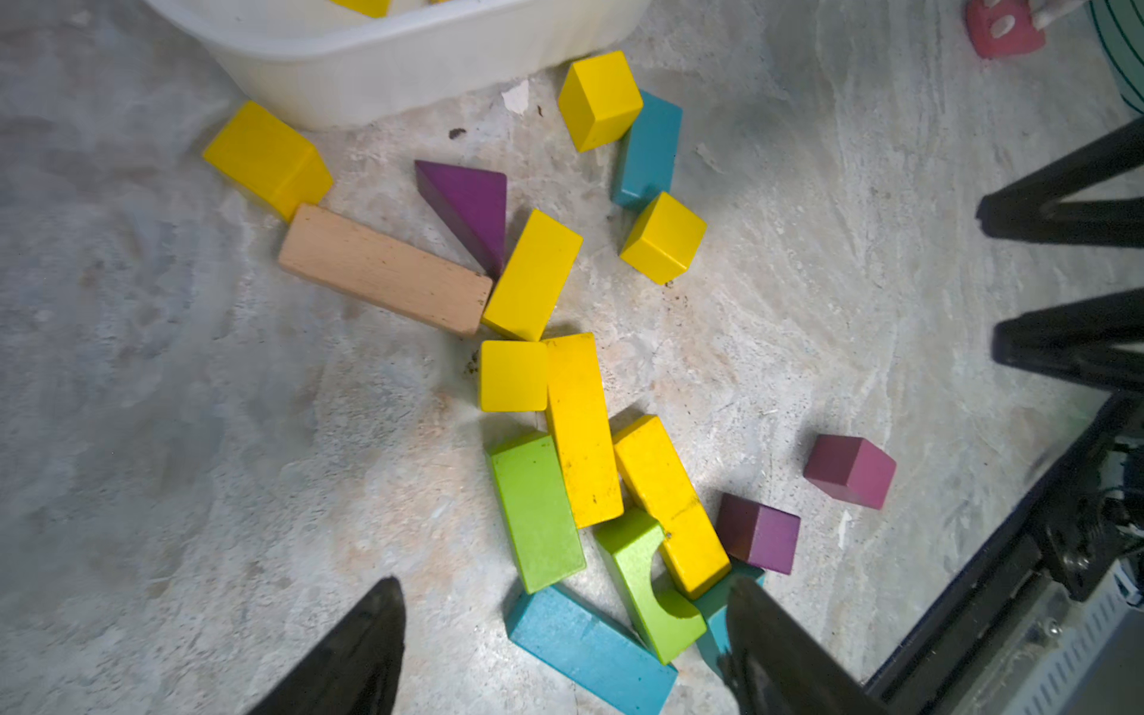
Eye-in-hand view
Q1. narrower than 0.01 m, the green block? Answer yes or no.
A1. No

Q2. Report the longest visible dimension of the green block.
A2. 0.063 m

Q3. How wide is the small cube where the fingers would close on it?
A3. 0.031 m

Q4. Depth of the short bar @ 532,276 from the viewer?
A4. 0.201 m

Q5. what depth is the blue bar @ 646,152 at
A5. 0.224 m

